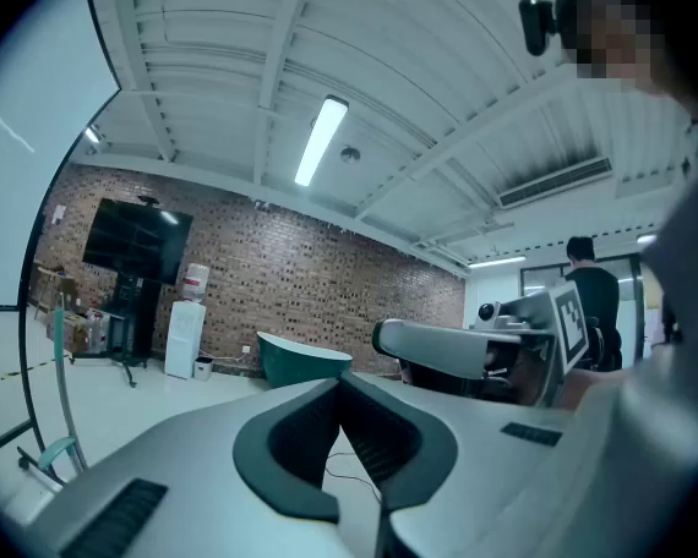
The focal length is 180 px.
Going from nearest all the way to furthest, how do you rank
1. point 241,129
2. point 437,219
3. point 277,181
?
point 241,129
point 277,181
point 437,219

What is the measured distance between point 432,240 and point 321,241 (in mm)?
2032

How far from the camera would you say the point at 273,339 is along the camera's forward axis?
2.144 metres

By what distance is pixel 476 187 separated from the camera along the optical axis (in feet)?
6.700

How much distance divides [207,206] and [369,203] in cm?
229.8

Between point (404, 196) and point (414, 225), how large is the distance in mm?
862

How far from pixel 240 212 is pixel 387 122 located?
6.779 ft

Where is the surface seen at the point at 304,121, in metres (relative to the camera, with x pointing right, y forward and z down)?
(-0.436, 1.550, -1.638)

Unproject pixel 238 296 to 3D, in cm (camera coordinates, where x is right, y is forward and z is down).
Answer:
(-139.8, 209.2, 21.9)

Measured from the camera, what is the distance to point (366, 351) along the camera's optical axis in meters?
2.875

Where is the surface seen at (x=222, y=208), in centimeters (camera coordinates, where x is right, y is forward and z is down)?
(-168.1, 207.8, -96.5)

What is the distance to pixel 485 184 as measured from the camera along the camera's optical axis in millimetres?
1937

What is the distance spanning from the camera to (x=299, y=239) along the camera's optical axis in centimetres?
254.9

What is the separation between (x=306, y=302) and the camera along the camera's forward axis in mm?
2505

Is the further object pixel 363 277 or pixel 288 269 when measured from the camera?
pixel 363 277

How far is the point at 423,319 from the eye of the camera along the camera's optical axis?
139.64 inches

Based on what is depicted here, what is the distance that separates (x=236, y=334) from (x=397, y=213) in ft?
9.939

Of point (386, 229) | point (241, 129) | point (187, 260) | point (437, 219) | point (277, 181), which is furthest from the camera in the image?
point (386, 229)

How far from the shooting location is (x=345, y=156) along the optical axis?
157.0 centimetres

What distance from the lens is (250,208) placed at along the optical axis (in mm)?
2257

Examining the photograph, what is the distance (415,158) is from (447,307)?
329.7 centimetres

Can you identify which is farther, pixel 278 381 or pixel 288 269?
pixel 288 269
